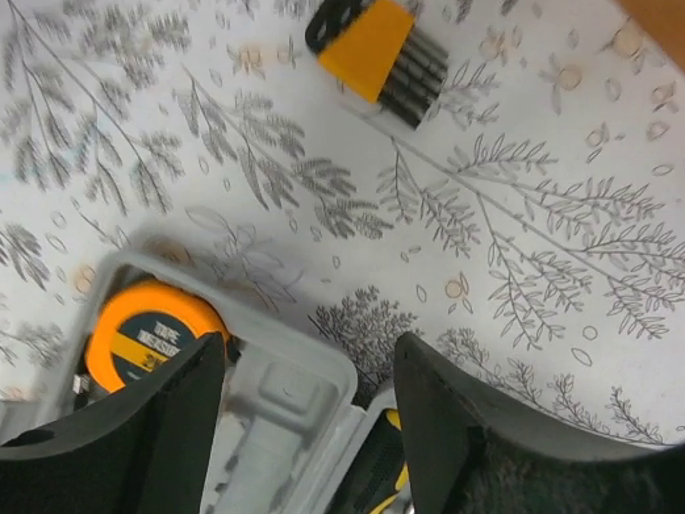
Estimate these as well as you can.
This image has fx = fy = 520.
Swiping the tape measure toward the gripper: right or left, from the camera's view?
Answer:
right
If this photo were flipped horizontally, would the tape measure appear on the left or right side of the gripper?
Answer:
right
